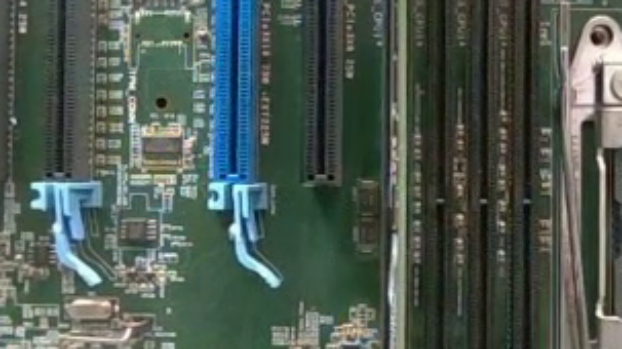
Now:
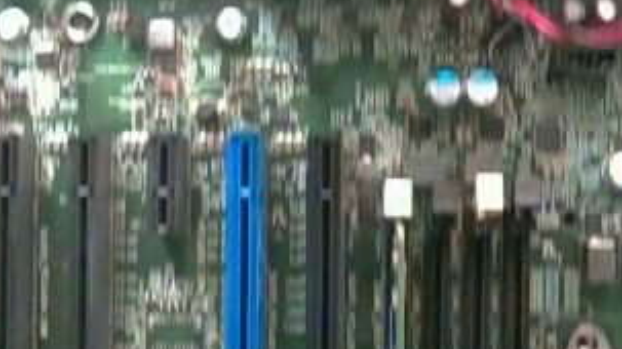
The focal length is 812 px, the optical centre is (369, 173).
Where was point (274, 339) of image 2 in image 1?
[268, 33]
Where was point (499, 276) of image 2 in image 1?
out of view
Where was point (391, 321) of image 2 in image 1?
[392, 11]
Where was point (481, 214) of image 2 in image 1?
out of view
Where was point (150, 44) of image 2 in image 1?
out of view
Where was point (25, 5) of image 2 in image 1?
out of view
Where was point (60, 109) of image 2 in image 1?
out of view
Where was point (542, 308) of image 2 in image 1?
out of view
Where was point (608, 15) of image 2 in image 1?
out of view
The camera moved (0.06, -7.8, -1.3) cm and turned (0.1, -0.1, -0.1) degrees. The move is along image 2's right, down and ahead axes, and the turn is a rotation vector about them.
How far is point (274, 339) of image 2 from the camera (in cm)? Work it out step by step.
In image 1: (268, 33)
Lens distortion: small
Without the rotation = (268, 33) rotated by (-0.1, 0.1, 0.1) degrees = (270, 34)
Parallax in y = 34 - 339 = -305 px
Pixels from centre = 34 - 173 = -139 px
Depth = (focal length * move down - pixels from centre * move ahead) / parallax = (812 * (-7.8) - (-139) * (-1.3)) / (-305) = (-6333.6 - 180.7) / (-305) = -6514.3 / (-305) = 21.4 cm
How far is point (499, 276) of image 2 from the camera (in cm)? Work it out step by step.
In image 1: out of view, so can't triangulate
Estimated depth: about 21.0 cm
